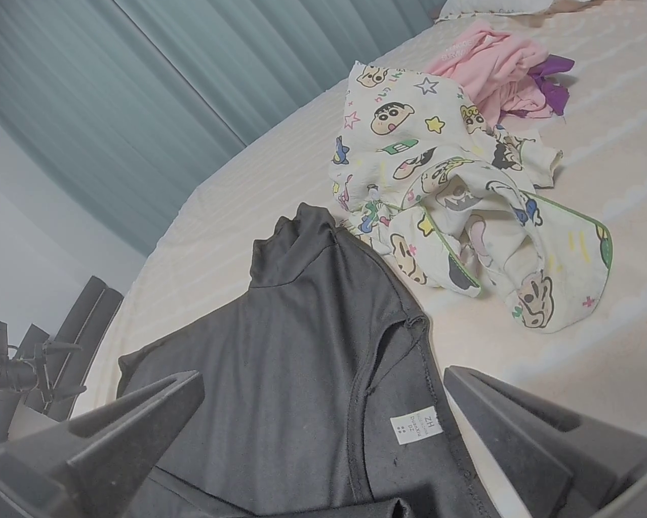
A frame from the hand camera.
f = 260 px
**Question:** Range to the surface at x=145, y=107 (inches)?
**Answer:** 52.0

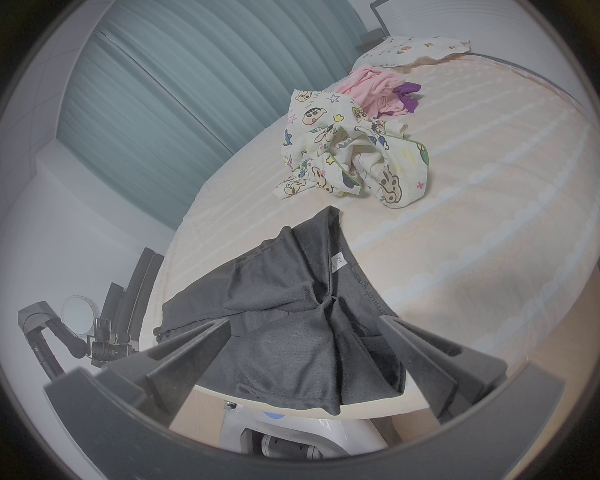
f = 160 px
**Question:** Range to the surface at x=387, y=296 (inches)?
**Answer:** 5.6

